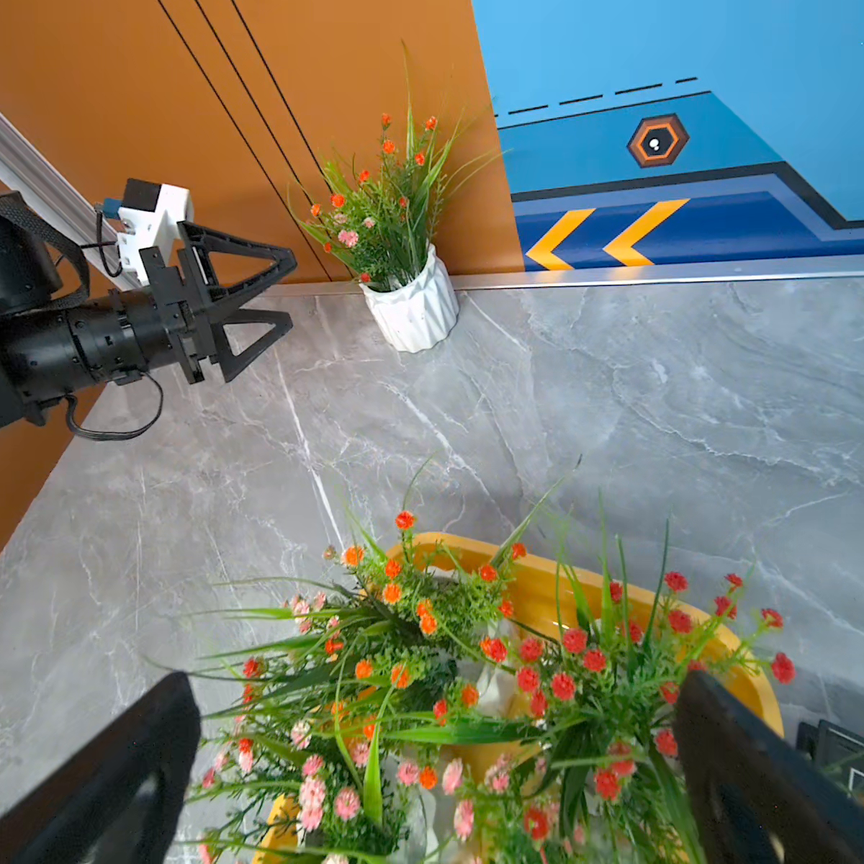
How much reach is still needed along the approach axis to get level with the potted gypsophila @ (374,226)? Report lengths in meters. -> About 0.387 meters along the axis.
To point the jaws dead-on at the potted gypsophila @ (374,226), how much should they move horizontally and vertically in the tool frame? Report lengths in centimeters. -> Move 5.5 centimeters left and 4.1 centimeters up.
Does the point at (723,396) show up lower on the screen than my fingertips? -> No.
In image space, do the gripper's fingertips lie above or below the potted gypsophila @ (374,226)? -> In the image, the gripper's fingertips are below the potted gypsophila @ (374,226).
